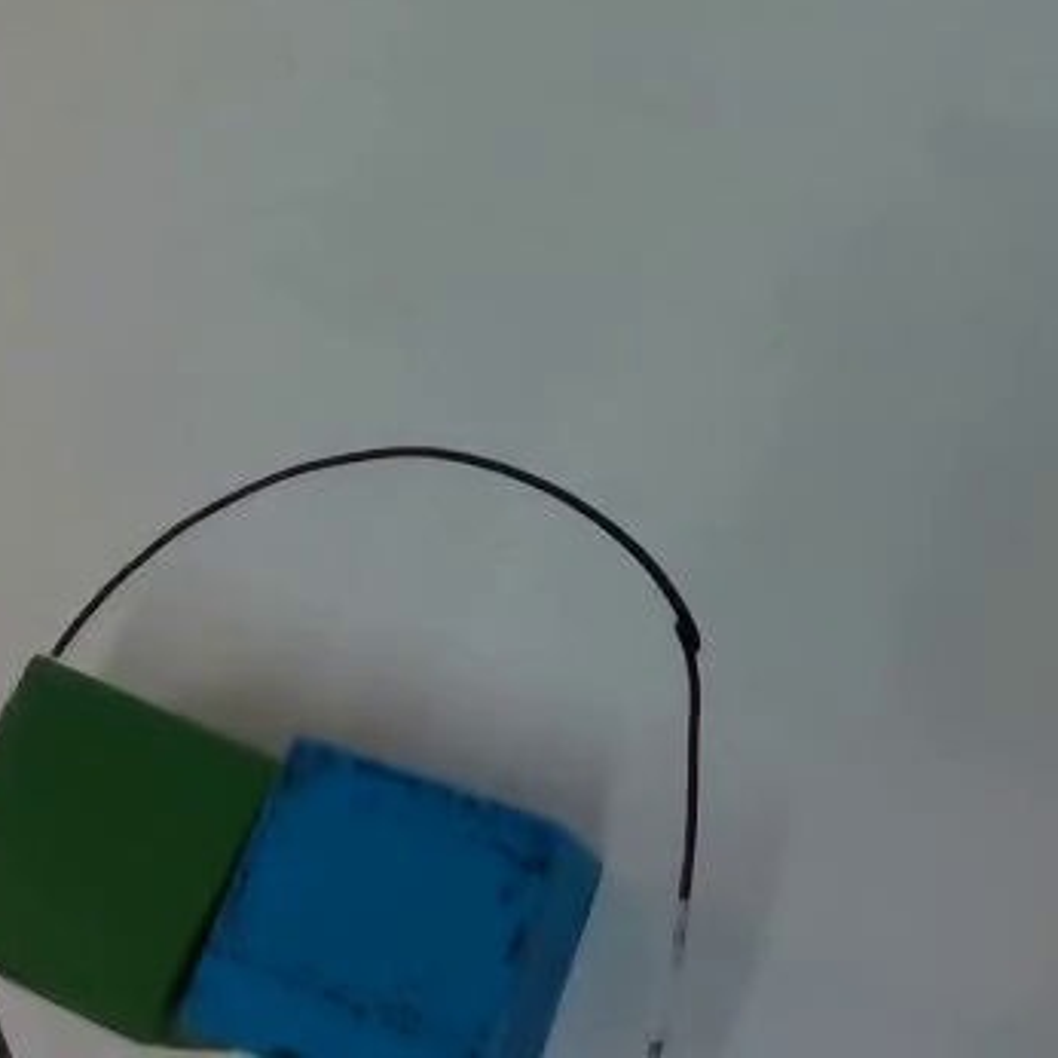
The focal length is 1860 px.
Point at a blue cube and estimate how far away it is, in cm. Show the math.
Position in the image: (402, 918)
Edge pixels: (233, 882), (558, 992)
Apparent size = sqrt((558 - 233)**2 + (992 - 882)**2) = 343 px
True size ~ 5.9 cm
Distance = focal length * true size / apparent size = 1860 * 5.9 / 343 = 32.0 cm
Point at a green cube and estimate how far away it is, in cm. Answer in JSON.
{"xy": [74, 873], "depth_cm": 30.7}
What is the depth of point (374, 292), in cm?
40.1
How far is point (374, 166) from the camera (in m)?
0.41
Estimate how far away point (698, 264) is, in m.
0.39
